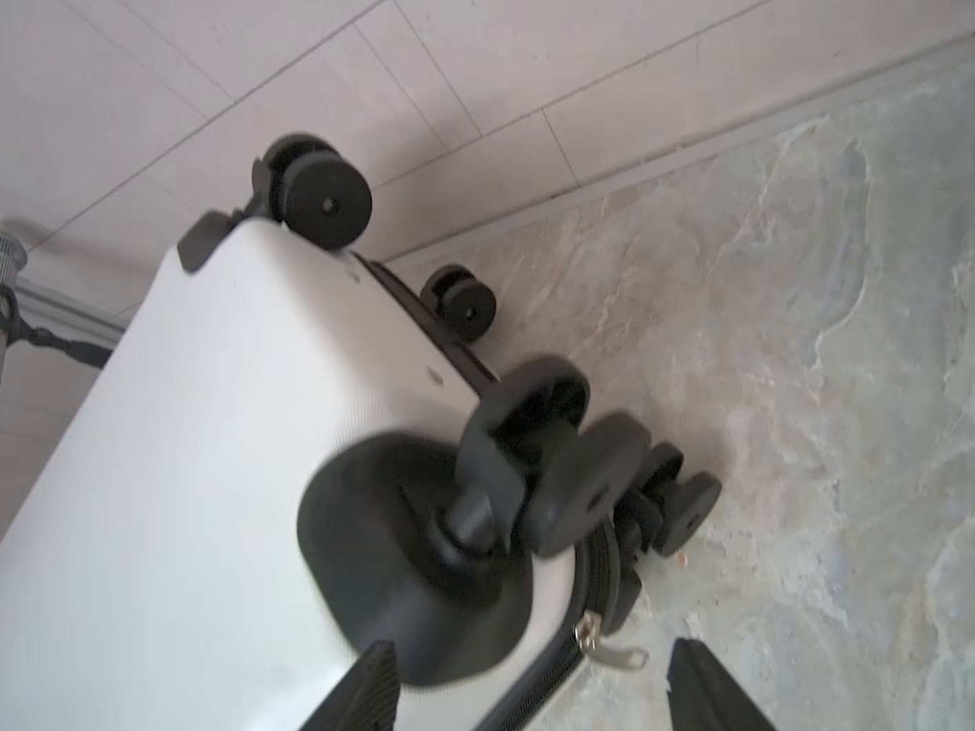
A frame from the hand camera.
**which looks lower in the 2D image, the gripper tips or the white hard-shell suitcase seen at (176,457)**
The gripper tips

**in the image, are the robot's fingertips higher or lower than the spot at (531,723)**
Higher

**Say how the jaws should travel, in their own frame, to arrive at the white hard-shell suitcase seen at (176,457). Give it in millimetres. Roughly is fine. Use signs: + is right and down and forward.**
[-169, 35, 115]

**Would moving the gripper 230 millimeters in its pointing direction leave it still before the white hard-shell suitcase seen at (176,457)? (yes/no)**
No

